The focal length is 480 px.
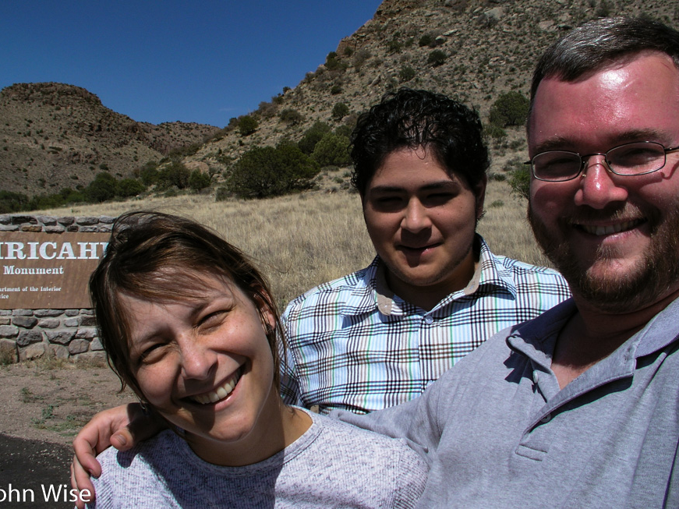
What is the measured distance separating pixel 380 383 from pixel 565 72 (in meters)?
1.18

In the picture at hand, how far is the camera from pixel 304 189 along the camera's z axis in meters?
22.8

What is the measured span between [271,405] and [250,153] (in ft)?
76.3

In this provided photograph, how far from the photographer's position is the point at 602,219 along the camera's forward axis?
3.84 ft

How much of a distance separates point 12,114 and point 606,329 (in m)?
86.0

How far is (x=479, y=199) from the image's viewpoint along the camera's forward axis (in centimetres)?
206

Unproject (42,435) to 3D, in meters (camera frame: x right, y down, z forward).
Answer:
(-2.66, 1.62, 4.22)

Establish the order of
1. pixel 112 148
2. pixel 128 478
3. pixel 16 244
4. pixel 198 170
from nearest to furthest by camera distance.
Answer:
pixel 128 478, pixel 16 244, pixel 198 170, pixel 112 148

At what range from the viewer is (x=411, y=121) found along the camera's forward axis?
1.91 m

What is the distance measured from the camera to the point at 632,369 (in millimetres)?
963

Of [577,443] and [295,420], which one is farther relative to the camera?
[295,420]

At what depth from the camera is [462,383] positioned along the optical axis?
1.41m

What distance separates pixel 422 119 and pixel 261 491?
4.70ft

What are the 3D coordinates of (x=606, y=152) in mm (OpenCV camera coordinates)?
(648, -248, 1168)

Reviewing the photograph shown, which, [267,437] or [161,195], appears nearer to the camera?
[267,437]

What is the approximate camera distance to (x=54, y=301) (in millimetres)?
6200

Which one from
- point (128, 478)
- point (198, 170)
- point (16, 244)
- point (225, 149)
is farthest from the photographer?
point (225, 149)

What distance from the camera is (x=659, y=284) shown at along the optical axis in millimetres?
1084

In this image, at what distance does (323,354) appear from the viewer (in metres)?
1.93

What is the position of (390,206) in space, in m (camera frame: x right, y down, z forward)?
(0.20, -0.19, 1.93)

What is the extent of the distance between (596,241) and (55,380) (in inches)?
249

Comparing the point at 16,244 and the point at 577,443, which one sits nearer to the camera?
the point at 577,443

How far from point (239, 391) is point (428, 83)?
39681 mm
